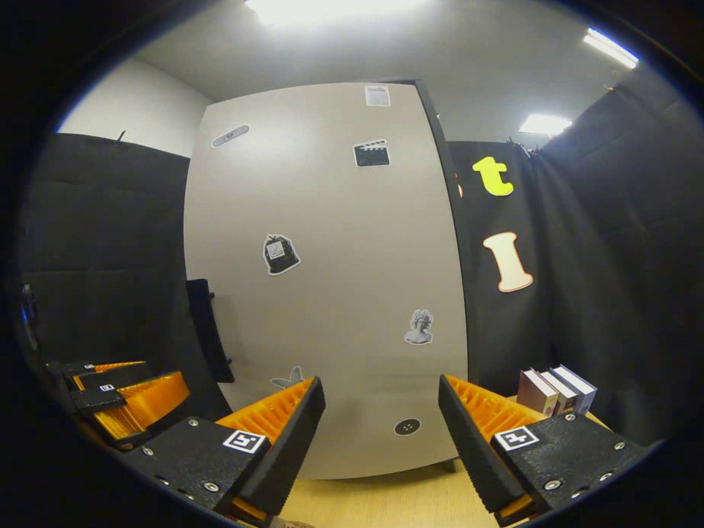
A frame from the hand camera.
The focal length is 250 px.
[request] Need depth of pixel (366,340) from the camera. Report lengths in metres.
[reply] about 0.285 metres
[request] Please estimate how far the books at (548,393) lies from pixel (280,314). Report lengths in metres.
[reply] about 0.511 metres
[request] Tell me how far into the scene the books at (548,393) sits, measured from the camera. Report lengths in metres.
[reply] about 0.291 metres
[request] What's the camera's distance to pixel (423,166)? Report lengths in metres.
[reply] about 0.302 metres
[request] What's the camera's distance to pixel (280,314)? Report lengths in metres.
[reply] about 0.280 metres
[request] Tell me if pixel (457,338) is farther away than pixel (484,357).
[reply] no
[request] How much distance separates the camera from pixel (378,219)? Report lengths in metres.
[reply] about 0.294 metres
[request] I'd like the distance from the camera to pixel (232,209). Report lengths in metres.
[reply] about 0.279 metres
